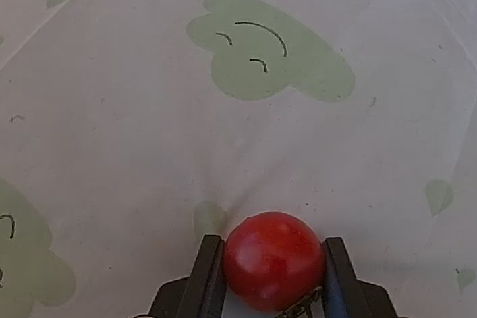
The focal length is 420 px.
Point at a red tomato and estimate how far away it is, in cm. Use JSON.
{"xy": [272, 261], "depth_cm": 10.4}
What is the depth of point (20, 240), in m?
0.12
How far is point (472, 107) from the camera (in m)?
0.15
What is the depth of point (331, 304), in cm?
9.8
